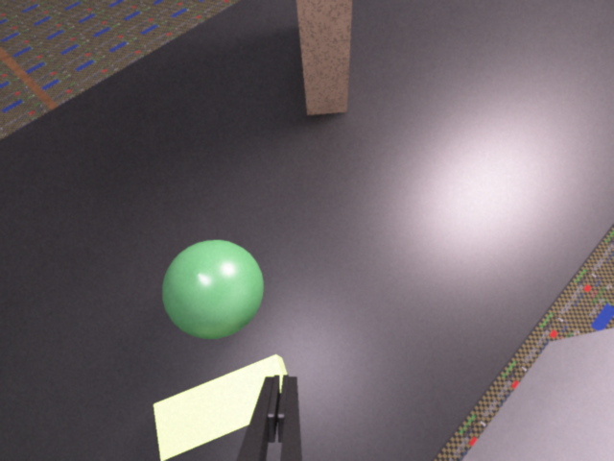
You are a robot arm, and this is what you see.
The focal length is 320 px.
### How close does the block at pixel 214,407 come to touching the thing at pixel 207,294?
roughly 0.025 m

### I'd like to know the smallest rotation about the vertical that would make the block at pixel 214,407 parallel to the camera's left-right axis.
roughly 21°

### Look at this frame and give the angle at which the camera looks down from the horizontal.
roughly 63°

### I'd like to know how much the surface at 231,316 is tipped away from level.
roughly 63°

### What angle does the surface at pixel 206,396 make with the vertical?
roughly 90°

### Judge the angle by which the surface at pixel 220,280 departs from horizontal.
roughly 25°

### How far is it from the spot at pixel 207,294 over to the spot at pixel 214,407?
roughly 0.080 m

